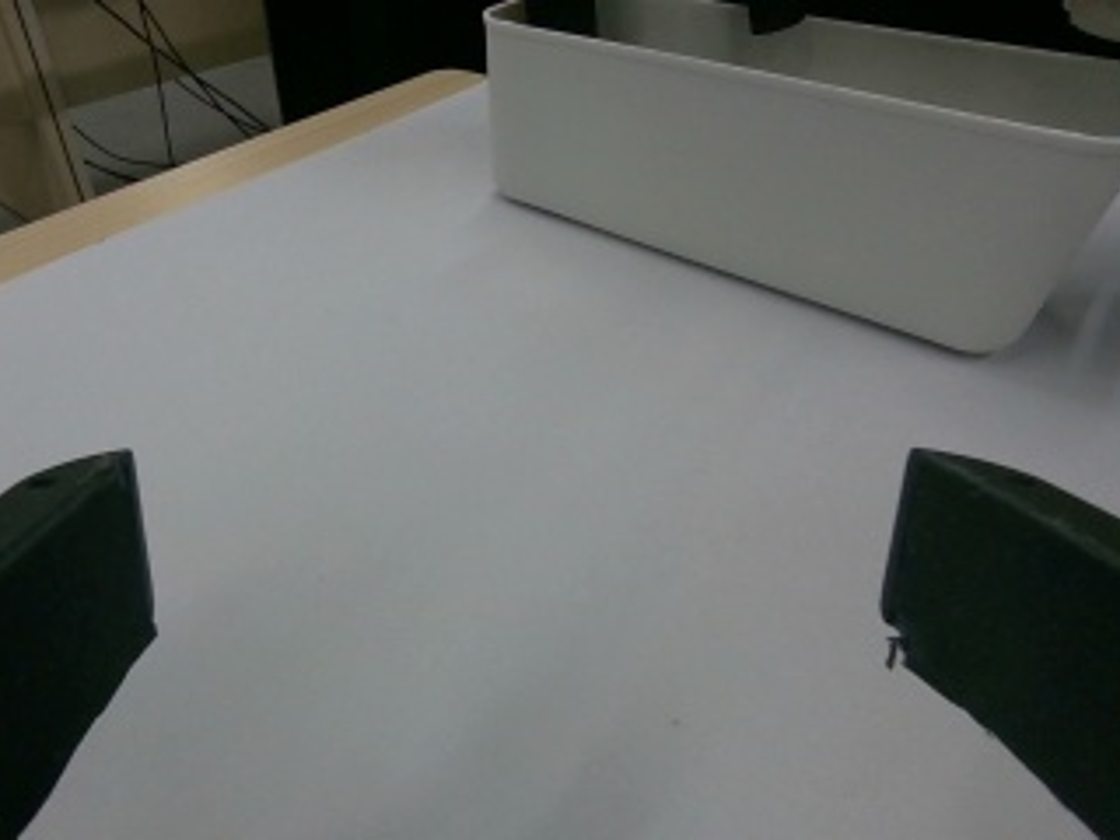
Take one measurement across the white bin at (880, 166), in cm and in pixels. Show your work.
True span ≈ 25.7 cm
Edges: (496, 126), (1102, 215)
Apparent span = √((1102 − 496)² + (215 − 126)²) = 613 px
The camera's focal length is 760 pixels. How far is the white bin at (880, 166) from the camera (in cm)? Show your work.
Distance from the camera = focal length × true span ÷ apparent span = 760 × 25.7 ÷ 613 = 31.9 cm
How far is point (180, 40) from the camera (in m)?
1.534
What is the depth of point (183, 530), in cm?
24.6
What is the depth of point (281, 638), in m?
0.215
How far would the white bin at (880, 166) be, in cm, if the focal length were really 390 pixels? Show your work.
Distance from the camera = focal length × true span ÷ apparent span = 390 × 25.7 ÷ 613 = 16.4 cm
